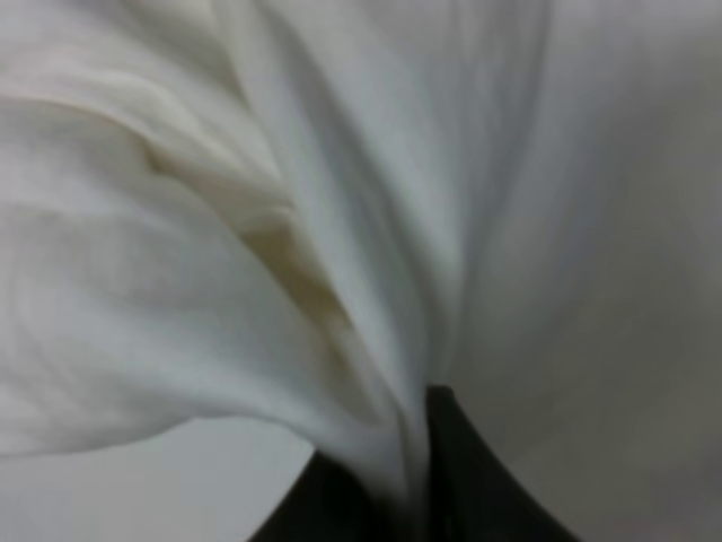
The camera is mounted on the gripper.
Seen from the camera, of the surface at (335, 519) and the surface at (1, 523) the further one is the surface at (1, 523).
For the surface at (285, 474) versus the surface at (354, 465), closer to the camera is the surface at (354, 465).
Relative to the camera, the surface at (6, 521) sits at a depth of 0.217 meters.
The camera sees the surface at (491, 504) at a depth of 0.086 meters.
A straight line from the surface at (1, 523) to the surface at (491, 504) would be 0.191 meters long.
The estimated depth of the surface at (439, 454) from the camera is 0.098 meters.
